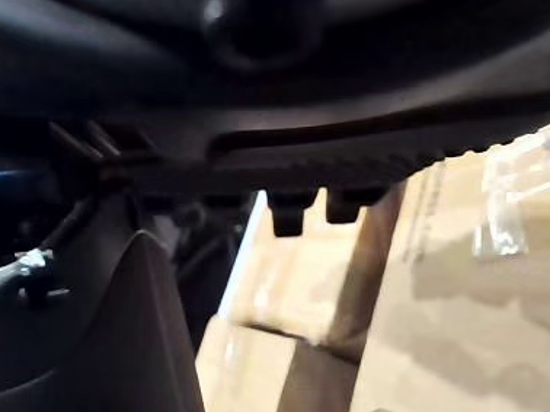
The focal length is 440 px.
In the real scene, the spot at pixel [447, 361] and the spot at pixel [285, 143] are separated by 14.1 centimetres, point to point.
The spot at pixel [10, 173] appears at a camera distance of 5.7 centimetres.
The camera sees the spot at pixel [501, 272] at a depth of 17.5 centimetres.
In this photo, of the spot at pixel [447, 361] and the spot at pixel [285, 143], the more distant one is the spot at pixel [447, 361].
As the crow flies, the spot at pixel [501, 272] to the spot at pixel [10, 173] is 17.1 centimetres.
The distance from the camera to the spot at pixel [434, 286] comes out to 19.4 centimetres.
